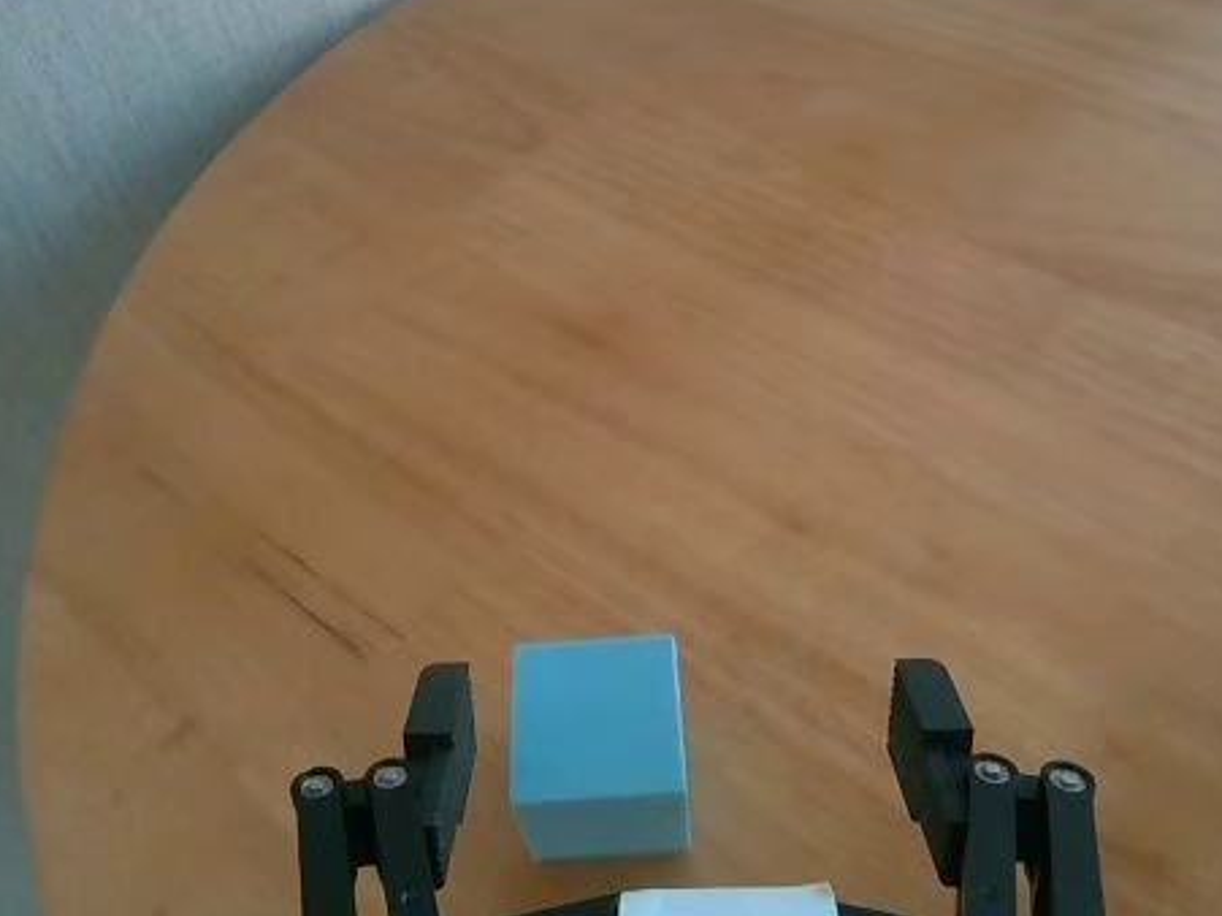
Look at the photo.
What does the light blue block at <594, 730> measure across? 30 mm
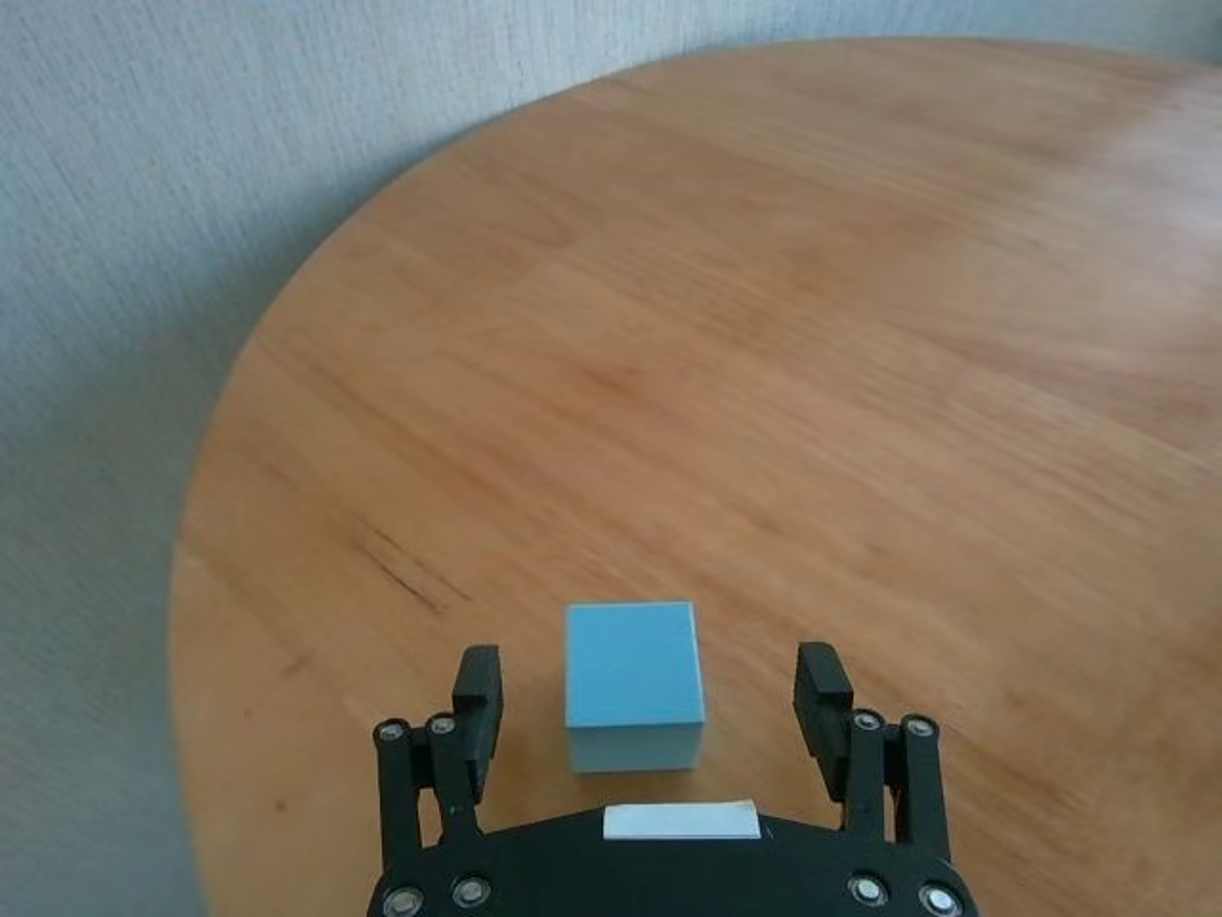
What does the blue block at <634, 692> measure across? 30 mm
